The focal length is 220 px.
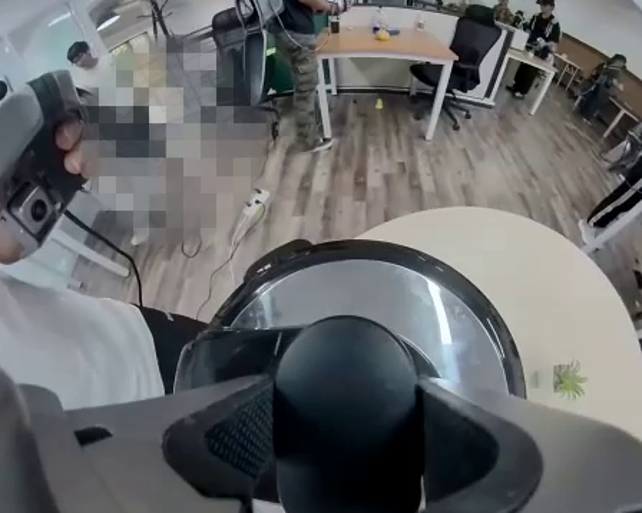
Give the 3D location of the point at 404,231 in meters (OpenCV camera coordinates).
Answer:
(0.174, -0.054, 0.428)

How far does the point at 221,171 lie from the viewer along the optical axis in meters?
1.861

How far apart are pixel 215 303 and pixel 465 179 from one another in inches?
79.55

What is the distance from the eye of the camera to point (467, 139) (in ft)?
5.624

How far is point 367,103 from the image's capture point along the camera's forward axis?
217.1cm

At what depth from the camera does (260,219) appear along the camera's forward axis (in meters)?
1.519

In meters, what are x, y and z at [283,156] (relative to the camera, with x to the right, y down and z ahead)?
(-0.344, -0.877, 1.836)

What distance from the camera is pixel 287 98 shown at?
245.4cm

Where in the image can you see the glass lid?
[453,315]

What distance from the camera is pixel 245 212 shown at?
1538 mm

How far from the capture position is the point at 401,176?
1.550 meters

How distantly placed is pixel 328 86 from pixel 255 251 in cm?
222.8

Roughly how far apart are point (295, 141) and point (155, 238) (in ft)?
4.908

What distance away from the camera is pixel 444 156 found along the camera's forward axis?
161.7 centimetres

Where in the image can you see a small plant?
[569,380]

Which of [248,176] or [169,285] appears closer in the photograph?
[169,285]

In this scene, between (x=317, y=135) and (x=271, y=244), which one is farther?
(x=317, y=135)

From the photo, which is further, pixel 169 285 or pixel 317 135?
pixel 317 135

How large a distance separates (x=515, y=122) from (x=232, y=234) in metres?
3.396
